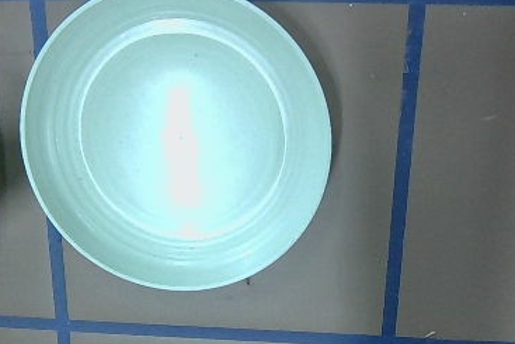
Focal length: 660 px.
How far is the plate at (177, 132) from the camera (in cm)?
41.7
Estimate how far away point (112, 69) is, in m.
0.418
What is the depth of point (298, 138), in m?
0.417
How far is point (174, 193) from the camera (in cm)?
44.2
